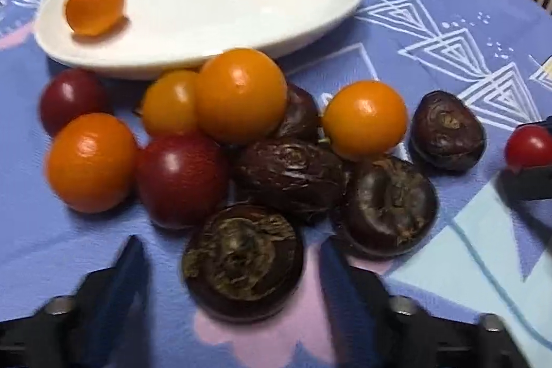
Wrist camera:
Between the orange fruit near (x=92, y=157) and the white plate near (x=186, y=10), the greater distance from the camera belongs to the white plate.
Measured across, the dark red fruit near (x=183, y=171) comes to 33 millimetres.
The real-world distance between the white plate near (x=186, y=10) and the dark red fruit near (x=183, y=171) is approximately 162 millimetres.
